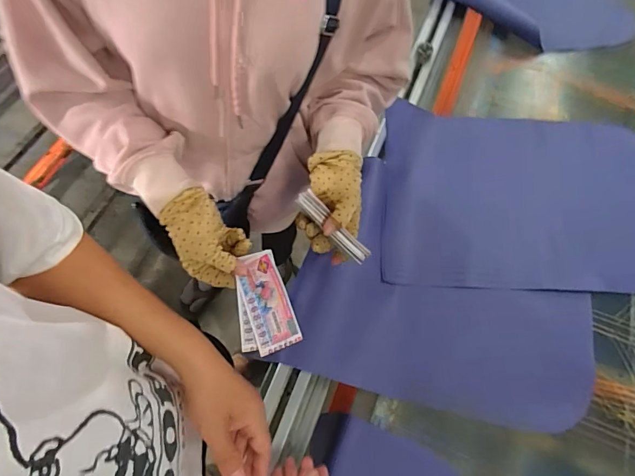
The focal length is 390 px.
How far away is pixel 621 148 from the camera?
86.1 cm

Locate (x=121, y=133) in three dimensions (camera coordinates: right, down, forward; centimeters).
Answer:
(-24.3, -13.0, 48.8)

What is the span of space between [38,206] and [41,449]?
0.20 metres

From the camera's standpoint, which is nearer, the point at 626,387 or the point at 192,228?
the point at 192,228

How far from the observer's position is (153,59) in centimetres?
45.6

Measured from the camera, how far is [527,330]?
66.6cm

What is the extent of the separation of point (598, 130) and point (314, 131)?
2.232ft

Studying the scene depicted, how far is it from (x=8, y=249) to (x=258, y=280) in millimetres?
266

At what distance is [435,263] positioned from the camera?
71.1cm

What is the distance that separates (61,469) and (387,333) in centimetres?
48.8

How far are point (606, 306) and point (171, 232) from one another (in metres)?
0.72

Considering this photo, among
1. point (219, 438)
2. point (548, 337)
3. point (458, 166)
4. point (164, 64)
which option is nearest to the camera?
point (219, 438)

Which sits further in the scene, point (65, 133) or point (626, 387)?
point (626, 387)

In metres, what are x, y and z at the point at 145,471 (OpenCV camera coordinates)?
(-0.145, 0.197, 0.331)

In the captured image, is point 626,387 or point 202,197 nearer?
point 202,197

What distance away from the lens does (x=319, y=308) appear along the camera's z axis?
65.4 cm

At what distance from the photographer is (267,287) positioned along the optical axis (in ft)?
1.67

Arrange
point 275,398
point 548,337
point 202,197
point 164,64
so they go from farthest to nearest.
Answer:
point 548,337
point 275,398
point 202,197
point 164,64

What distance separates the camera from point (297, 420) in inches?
22.51

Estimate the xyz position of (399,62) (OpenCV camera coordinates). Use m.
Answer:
(0.125, -0.268, 0.605)

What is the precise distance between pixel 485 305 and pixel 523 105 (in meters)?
0.51

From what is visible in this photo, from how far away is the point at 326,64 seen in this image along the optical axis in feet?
1.89

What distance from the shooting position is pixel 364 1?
0.54 m
